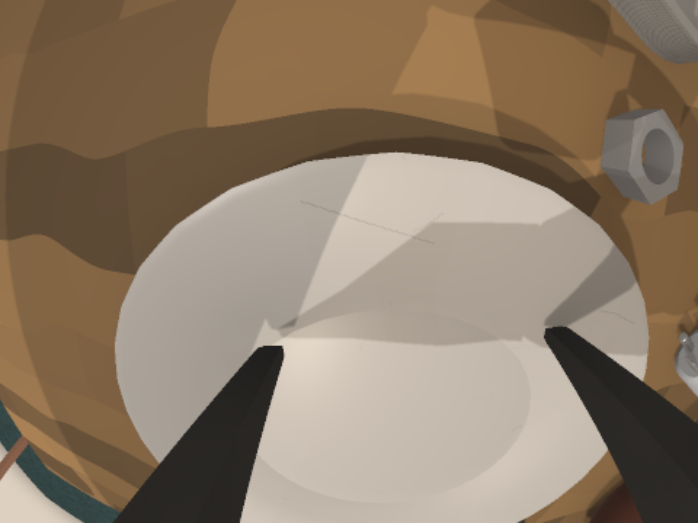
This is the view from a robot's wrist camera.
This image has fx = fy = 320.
distance camera to the nut at pixel [656, 160]: 6.5 centimeters
the spot at [272, 424] z distance from camera: 11.0 centimeters
relative depth the spot at [451, 397] wrt the spot at [169, 305]: 2.1 centimeters
the plate at pixel [386, 337] behind the spot at [461, 28] (depth): 2.8 centimeters
the spot at [509, 93] depth value: 7.0 centimeters
